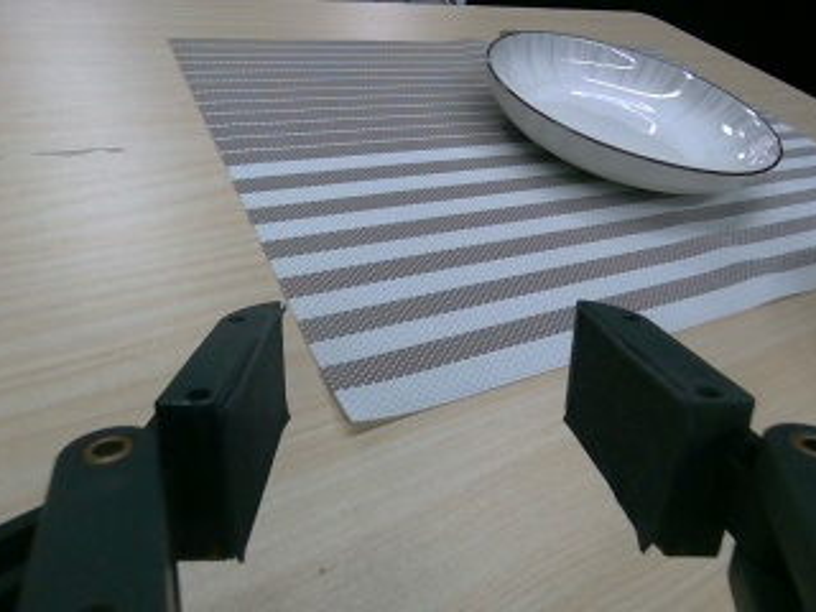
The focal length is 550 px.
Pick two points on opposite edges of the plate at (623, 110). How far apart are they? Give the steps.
Actual span ≈ 16.6 cm
Edge pixels: (487, 75), (778, 161)
Span in pixels = √((778 - 487)² + (161 - 75)²) = 303 px
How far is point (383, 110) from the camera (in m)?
0.329
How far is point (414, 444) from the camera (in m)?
0.172
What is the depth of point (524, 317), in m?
0.221
